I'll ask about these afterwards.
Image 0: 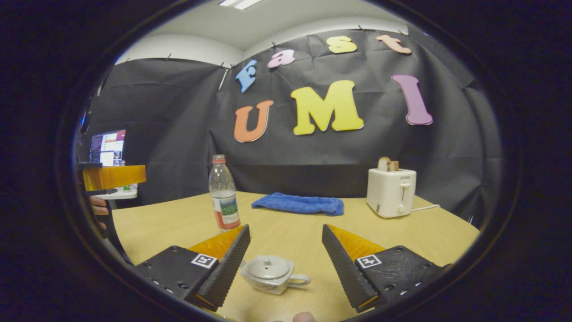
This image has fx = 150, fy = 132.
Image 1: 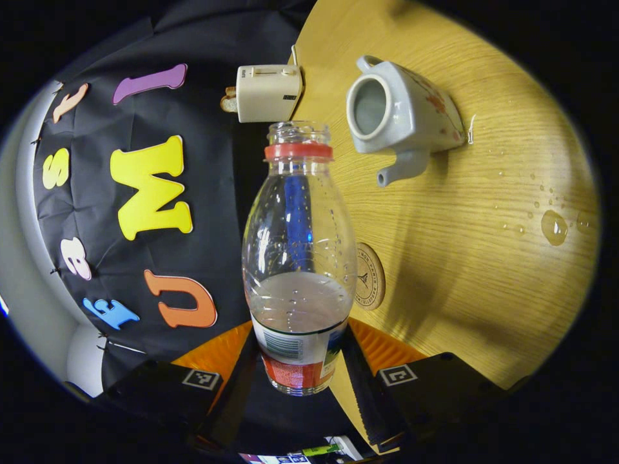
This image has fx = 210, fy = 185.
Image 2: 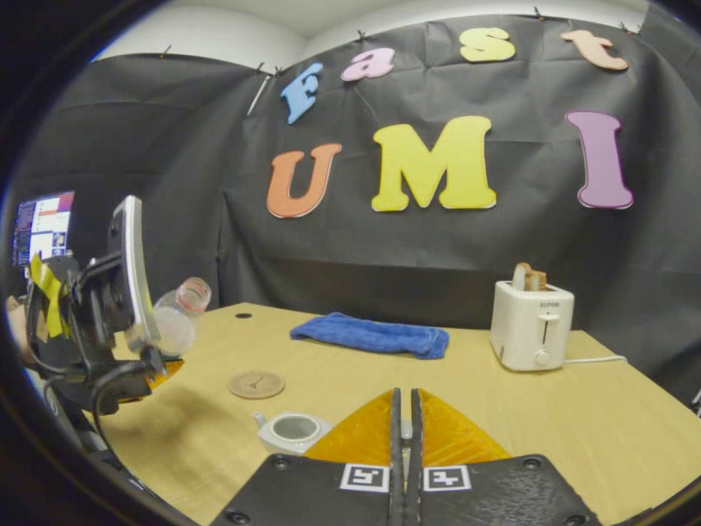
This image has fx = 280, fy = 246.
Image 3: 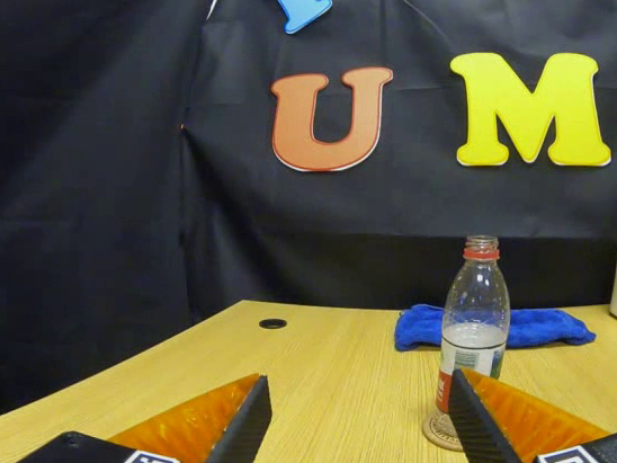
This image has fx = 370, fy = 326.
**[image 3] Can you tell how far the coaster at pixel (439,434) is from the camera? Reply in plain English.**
262 millimeters or so.

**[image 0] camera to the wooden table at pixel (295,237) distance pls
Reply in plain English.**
That's 322 millimeters.

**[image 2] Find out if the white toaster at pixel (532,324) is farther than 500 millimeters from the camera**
No

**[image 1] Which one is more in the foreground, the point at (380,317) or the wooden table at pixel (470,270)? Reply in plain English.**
It looks like the wooden table at pixel (470,270) is nearer.

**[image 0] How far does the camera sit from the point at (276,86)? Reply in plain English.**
It's about 822 millimeters away.

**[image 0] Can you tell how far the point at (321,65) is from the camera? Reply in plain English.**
About 659 millimeters from the camera.

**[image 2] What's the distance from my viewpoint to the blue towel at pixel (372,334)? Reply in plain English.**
Its depth is about 630 millimeters.

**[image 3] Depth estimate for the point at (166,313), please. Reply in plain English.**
That's 831 millimeters.

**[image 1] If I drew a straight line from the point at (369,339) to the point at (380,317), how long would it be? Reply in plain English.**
My estimate is 150 millimeters.

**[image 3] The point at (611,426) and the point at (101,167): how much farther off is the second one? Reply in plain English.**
The point at (101,167) is farther by 484 millimeters.

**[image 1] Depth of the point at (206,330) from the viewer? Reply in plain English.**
The point at (206,330) sits about 644 millimeters away.

